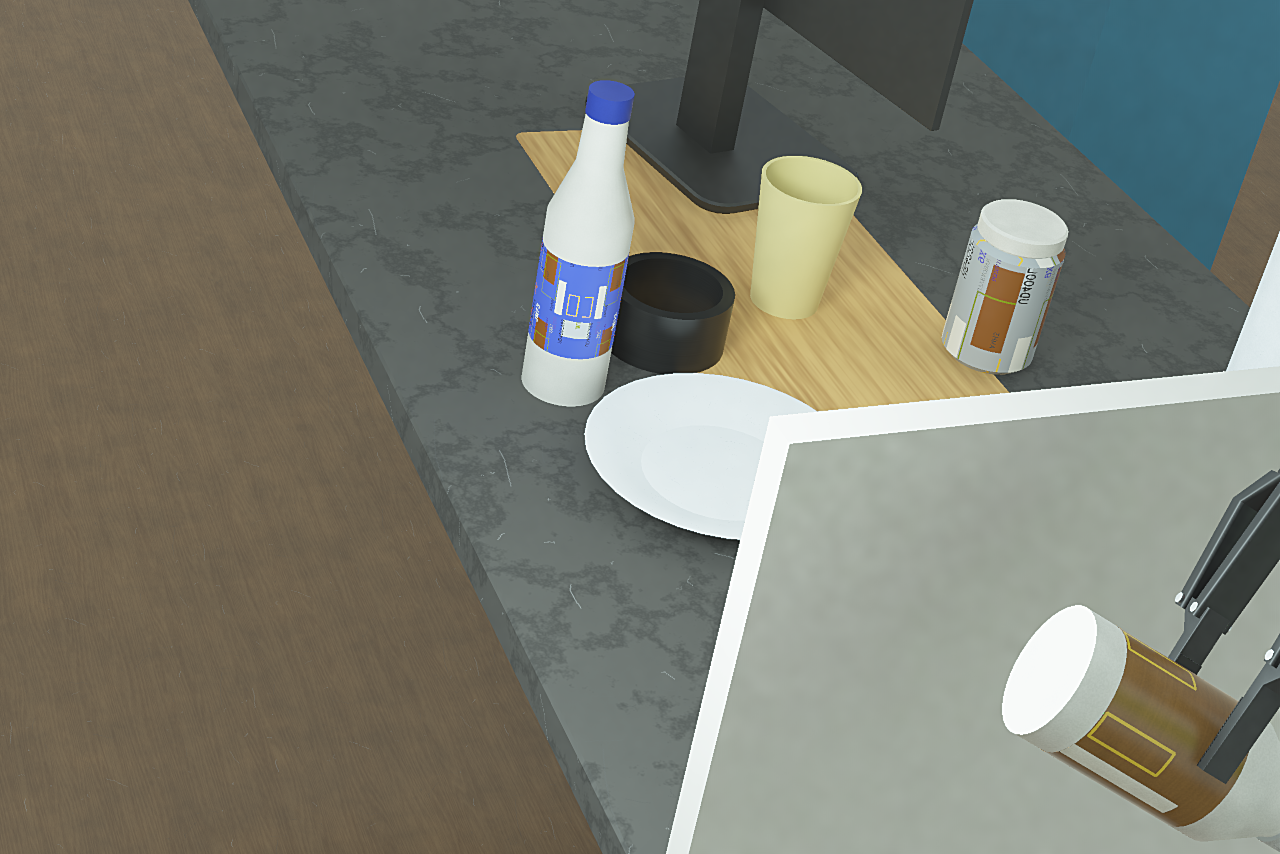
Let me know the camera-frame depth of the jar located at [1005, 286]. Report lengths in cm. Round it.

154

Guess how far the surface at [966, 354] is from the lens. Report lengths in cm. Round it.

158

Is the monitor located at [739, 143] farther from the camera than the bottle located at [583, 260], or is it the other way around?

monitor

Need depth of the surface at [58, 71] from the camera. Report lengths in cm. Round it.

342

